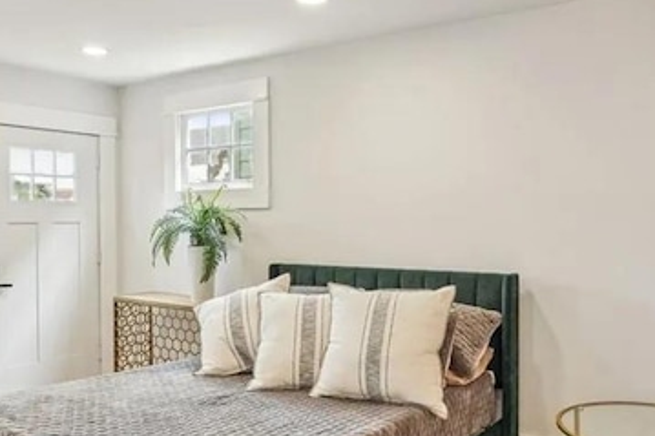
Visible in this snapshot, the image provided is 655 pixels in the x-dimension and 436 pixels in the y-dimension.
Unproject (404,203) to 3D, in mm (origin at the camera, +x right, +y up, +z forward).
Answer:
(420, 81, 3489)

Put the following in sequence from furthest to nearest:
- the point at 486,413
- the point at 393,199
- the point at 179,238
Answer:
the point at 179,238, the point at 393,199, the point at 486,413

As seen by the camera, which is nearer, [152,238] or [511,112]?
[511,112]

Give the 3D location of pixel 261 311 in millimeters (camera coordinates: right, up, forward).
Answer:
(-308, -435, 2968)

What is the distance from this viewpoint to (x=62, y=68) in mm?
4304

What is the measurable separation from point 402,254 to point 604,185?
3.60ft

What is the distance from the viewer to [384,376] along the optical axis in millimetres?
2519

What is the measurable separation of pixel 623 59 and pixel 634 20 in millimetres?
169

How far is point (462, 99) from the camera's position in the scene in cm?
329

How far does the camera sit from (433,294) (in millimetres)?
2726

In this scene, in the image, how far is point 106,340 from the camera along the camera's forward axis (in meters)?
4.85

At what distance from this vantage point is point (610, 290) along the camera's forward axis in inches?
114

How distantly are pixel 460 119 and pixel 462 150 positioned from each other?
0.16 metres

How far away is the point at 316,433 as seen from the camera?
2.15 metres

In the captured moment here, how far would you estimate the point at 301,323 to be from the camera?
282 centimetres

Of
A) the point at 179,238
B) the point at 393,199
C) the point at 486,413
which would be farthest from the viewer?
the point at 179,238

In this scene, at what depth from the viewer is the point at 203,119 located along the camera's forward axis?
14.7 ft

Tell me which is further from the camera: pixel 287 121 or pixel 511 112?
pixel 287 121

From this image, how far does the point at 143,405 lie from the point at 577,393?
1959 millimetres

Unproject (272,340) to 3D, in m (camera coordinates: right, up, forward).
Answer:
(-0.24, -0.54, 2.82)

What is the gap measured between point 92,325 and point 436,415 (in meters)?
3.19

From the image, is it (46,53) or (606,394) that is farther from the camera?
(46,53)

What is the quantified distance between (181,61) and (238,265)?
139 centimetres
